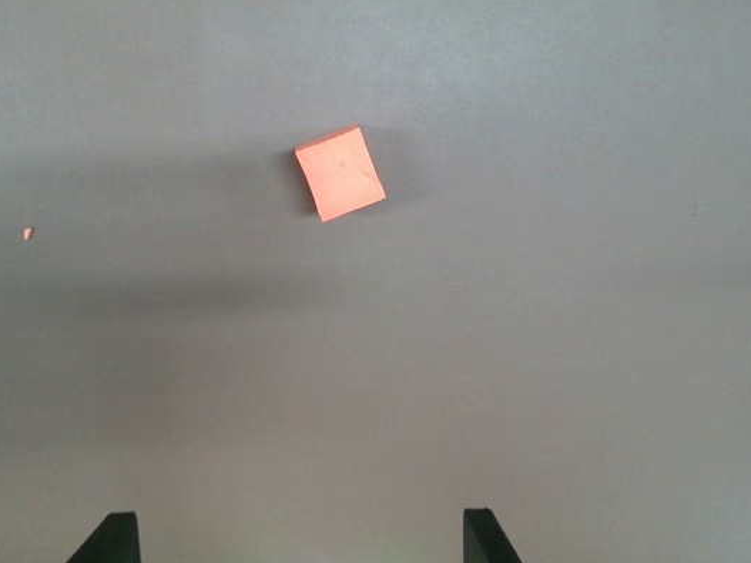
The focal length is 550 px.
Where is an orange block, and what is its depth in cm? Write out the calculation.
Pixel: (341, 174)
Endpoints: (325, 135), (354, 209)
Apparent size = √((354 − 325)² + (209 − 135)²) = 79 px
Actual size ≈ 6.6 cm
Distance from the camera = focal length × actual size / apparent size = 550 × 6.6 / 79 = 45.9 cm
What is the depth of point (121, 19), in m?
0.469
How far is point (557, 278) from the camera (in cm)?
56.3
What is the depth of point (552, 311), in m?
0.575
